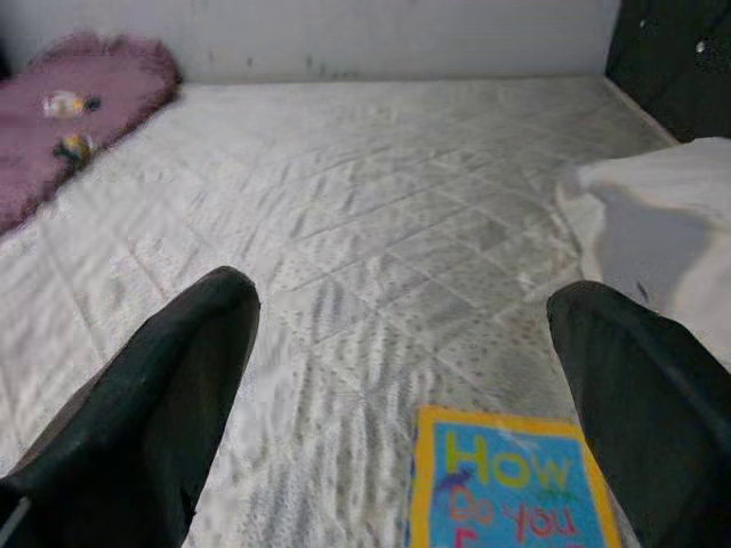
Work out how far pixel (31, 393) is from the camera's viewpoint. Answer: 51.3 cm
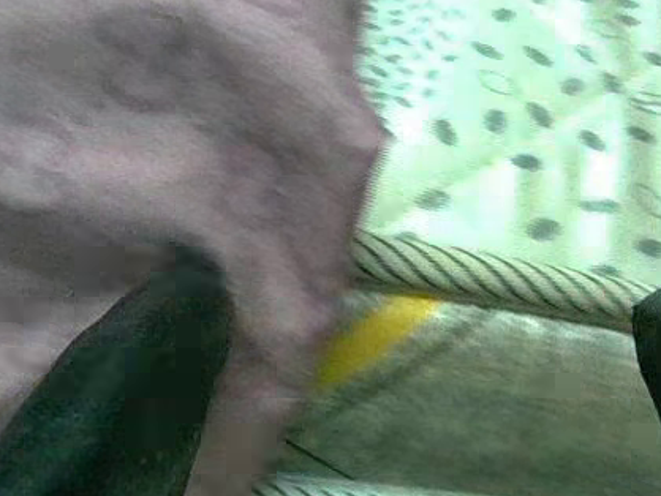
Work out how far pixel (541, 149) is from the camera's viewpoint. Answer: 15.9 cm
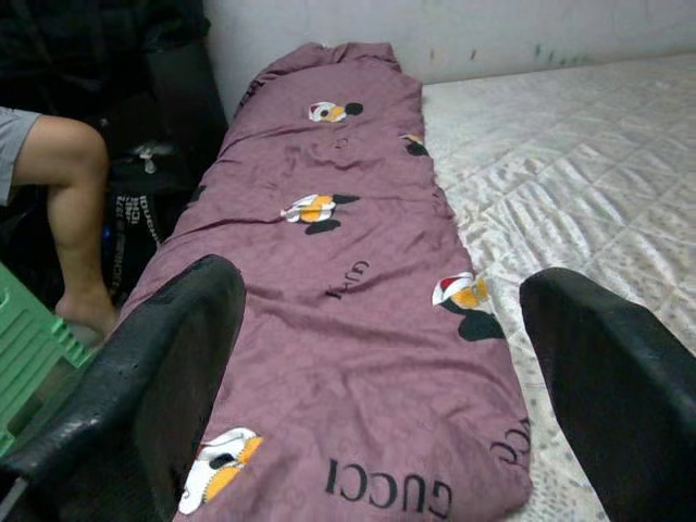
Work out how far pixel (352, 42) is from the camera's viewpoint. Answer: 129.6 cm
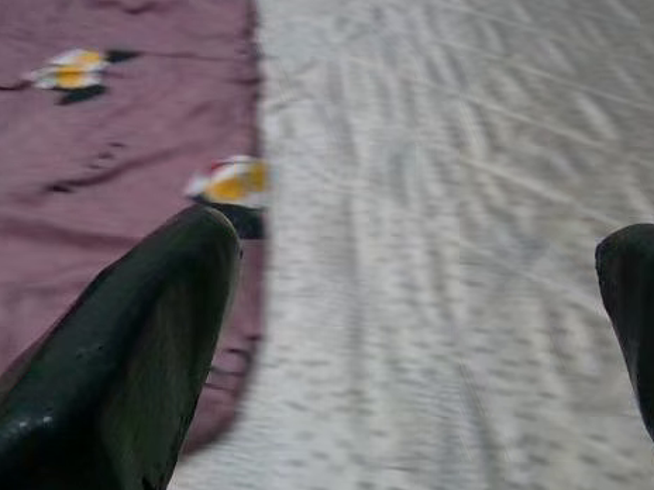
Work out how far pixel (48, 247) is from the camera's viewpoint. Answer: 52.2 cm
